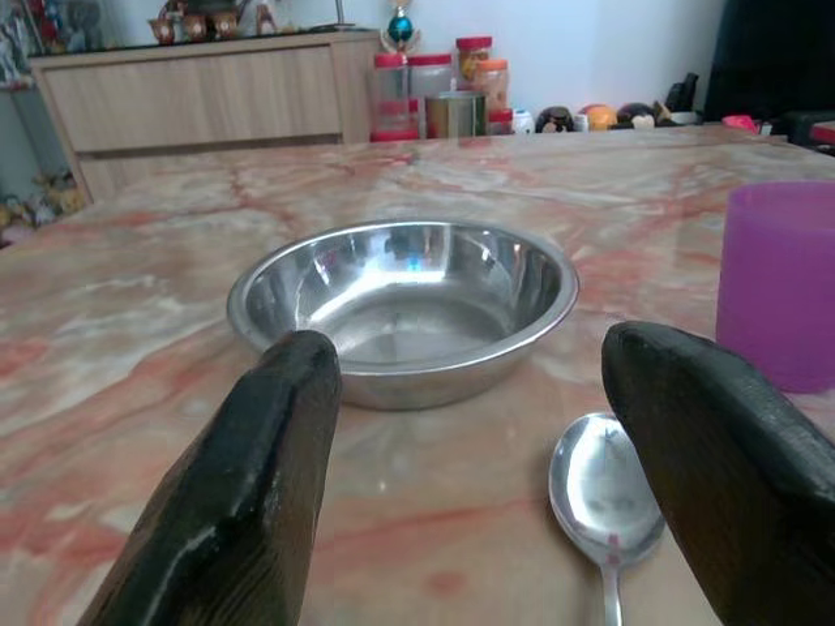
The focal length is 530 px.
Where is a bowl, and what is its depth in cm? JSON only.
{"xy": [403, 305], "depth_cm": 31.3}
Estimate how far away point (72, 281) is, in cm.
42.0
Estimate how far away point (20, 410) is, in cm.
27.0
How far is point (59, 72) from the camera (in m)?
0.954
